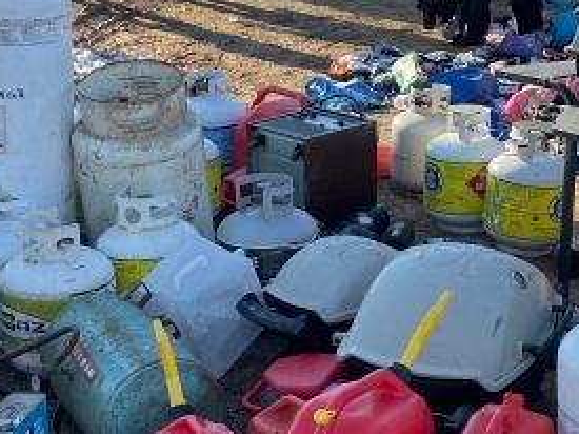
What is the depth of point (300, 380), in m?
3.97
